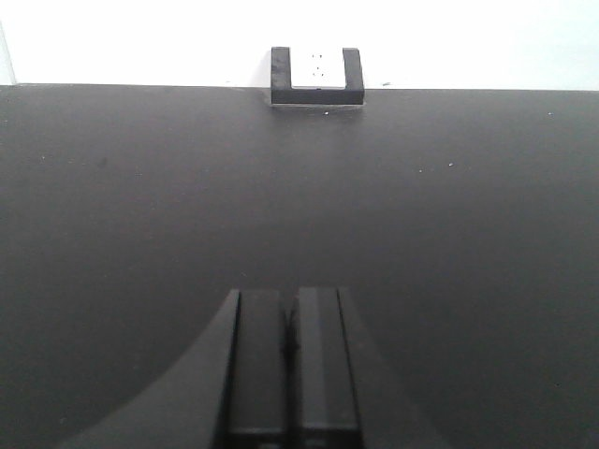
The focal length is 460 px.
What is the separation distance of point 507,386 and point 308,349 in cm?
24.7

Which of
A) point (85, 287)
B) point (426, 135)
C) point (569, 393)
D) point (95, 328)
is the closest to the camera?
point (569, 393)

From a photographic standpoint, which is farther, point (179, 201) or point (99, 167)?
point (99, 167)

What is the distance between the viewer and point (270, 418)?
0.074 meters

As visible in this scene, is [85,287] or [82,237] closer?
[85,287]

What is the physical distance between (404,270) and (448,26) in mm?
541

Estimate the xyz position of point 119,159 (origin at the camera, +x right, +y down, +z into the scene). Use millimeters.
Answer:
(-195, -52, 538)

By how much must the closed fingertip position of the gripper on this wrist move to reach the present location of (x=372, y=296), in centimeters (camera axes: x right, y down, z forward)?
(6.4, 4.1, 23.0)

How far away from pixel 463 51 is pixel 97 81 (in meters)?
0.618

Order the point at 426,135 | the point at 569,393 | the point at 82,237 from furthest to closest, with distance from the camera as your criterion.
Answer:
the point at 426,135
the point at 82,237
the point at 569,393

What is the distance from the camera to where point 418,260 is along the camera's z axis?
391 mm

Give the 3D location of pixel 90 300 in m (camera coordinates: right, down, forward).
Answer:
(-0.149, 0.073, 0.352)

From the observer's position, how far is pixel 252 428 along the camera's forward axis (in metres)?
0.071

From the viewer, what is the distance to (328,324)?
0.100 metres

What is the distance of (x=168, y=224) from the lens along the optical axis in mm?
428

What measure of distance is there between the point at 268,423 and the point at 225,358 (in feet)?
0.058

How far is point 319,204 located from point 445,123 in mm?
309

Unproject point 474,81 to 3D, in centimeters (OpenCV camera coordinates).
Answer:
(33.0, -21.5, 81.8)

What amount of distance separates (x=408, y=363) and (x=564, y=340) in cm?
11.5

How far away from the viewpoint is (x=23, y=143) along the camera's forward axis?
1.857 ft

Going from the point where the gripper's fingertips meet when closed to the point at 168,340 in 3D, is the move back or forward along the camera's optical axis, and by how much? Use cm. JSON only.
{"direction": "forward", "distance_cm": 19.5}

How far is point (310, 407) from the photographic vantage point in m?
0.096

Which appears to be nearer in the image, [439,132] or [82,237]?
[82,237]

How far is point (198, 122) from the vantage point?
0.647 m

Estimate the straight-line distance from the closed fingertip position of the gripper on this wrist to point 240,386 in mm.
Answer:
34

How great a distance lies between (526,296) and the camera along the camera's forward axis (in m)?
0.355

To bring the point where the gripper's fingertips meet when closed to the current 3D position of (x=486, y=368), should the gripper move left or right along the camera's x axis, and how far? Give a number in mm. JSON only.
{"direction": "right", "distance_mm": 126}
